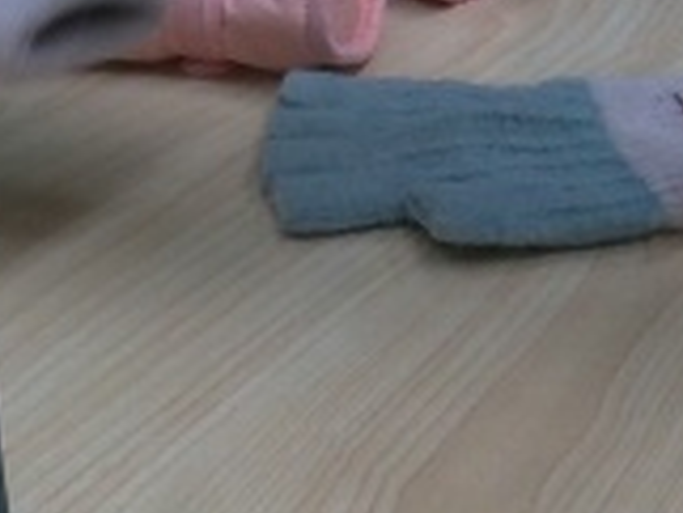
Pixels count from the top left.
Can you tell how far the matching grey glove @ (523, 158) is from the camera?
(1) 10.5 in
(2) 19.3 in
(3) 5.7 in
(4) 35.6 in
(1)
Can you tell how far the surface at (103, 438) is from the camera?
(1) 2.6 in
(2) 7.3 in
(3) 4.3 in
(2)
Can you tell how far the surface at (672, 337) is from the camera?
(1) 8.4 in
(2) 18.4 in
(1)
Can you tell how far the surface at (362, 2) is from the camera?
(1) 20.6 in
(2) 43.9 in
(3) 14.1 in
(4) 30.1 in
(3)
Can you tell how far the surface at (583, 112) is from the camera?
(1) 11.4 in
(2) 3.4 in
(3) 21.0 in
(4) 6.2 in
(1)
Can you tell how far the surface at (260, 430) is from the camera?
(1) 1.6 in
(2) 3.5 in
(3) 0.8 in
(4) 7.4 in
(4)
